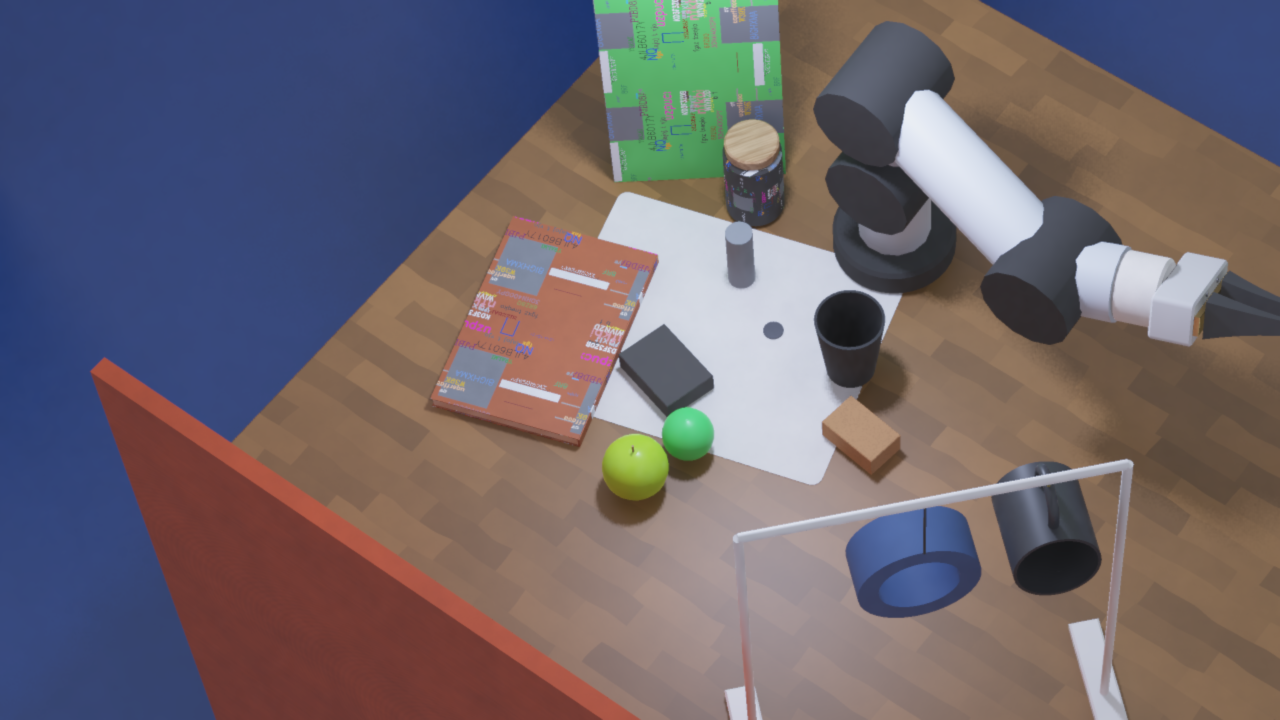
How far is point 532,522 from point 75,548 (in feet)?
3.752

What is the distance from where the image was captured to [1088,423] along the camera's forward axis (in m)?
3.591

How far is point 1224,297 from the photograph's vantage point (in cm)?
335.6

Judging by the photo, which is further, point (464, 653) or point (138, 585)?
point (138, 585)

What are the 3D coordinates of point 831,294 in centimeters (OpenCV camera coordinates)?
(19.5, -6.7, 358.6)

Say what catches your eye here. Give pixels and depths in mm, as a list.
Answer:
- ball (688, 434): 3554 mm

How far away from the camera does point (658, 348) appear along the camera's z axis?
11.947ft

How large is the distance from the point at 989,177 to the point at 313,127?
1.643m

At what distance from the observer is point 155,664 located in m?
4.430

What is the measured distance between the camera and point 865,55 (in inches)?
137.26

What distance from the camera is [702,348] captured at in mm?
3668

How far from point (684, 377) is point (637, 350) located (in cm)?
6.0

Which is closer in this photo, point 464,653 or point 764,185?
point 464,653

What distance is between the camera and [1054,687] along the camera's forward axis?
343.2cm

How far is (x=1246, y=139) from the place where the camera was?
15.617 feet

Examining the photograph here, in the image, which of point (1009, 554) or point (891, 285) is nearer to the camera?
point (1009, 554)

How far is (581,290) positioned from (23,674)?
112.8cm

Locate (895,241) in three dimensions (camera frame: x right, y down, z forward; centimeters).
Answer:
(26.5, -12.3, 365.2)
